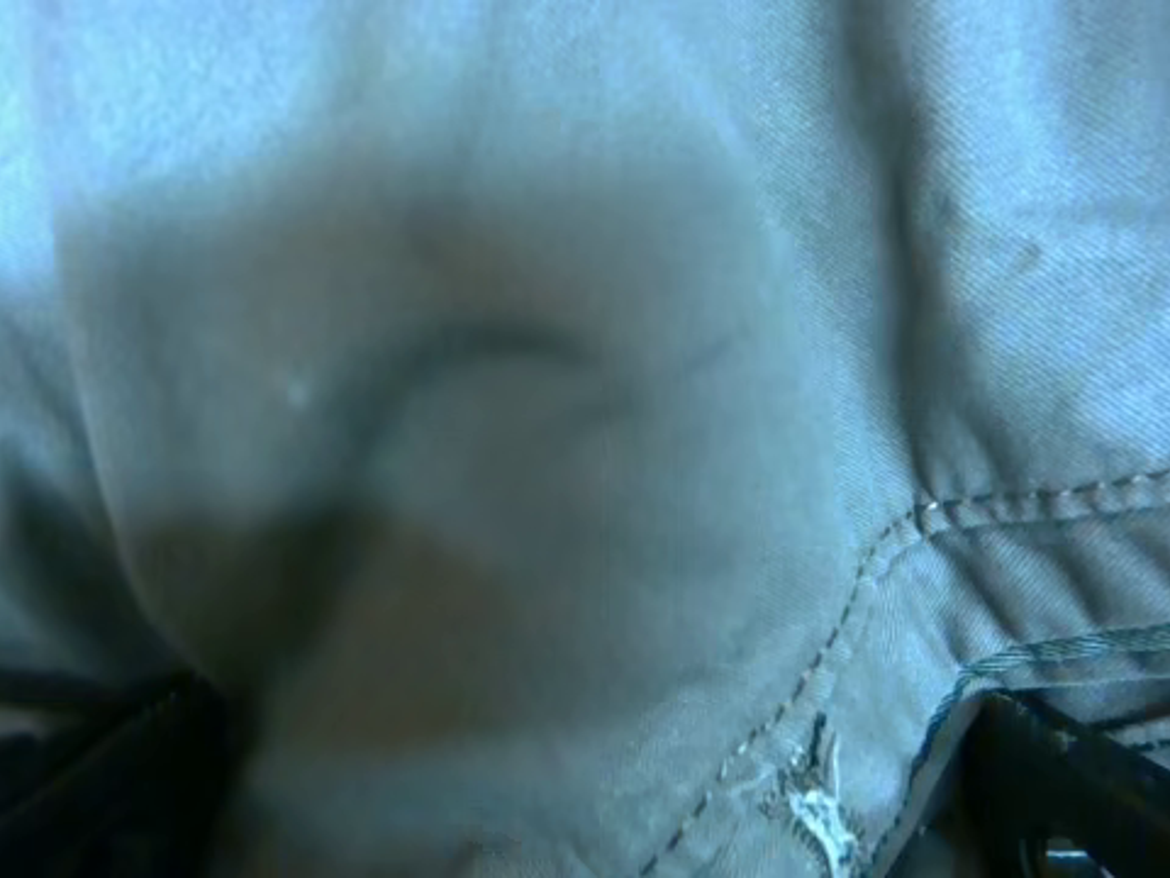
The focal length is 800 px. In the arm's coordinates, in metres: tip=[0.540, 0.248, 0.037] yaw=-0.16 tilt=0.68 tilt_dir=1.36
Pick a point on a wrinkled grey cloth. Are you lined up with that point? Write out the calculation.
Wrinkled grey cloth: pixel (613, 386)
Where the gripper would land if lowered straight down: (595, 721)
Error right in the image ≈ 0.001 m
Error up in the image ≈ 0.038 m
Image right, in the arm's axes = (cos(yaw), sin(yaw)) = (cos(-0.16), sin(-0.16)) = (0.987, -0.159)
Image up, in the arm's axes = (-sin(yaw), cos(yaw)) = (0.159, 0.987)
Move = error right × image right + error up × image up = 0.001 × (0.987, -0.159) + 0.038 × (0.159, 0.987) = (0.007, 0.037) m
Target = tip + move = (0.540, 0.248) + (0.007, 0.037) = (0.547, 0.285) m
Length of the move = √(0.007² + 0.037²) = 0.038 m
Lined up (within 0.02 m)? 0.038 ≥ 0.02, so no
